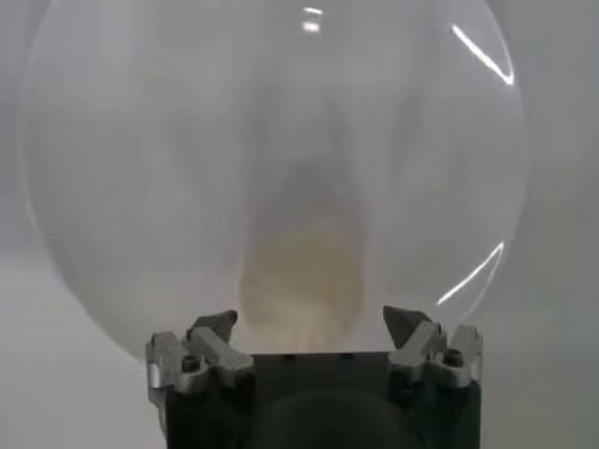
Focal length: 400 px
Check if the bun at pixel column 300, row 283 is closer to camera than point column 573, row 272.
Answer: Yes
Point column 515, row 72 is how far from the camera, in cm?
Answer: About 30.2 cm
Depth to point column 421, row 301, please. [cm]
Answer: About 29.1 cm
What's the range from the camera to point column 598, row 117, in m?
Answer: About 0.320 m
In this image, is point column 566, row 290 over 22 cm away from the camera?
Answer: Yes
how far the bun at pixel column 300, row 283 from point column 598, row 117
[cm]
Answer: About 27.4 cm
